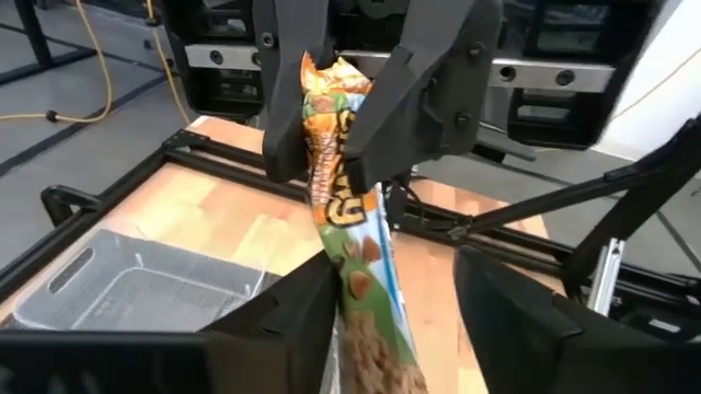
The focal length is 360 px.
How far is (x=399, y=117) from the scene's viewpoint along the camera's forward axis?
0.104 metres

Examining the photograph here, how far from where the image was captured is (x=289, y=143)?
3.98 inches

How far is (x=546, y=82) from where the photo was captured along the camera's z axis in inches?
5.37

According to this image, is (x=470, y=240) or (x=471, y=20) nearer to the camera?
(x=471, y=20)

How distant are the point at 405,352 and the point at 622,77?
0.127m

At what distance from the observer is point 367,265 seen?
0.094 metres

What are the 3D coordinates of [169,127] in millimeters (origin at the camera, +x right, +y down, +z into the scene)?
(-1147, -453, 2188)

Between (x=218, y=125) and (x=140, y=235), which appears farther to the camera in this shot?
(x=218, y=125)

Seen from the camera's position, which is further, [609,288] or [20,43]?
[20,43]

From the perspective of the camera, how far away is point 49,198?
0.487 meters

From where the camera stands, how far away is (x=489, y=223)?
567 mm

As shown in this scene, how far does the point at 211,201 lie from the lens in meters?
0.574

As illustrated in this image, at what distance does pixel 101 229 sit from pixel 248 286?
0.222 meters

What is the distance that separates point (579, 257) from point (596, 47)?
548mm

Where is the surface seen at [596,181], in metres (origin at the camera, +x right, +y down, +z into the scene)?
(0.341, -0.027, 0.493)

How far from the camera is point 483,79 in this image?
0.402 ft

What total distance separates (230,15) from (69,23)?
12.939 ft
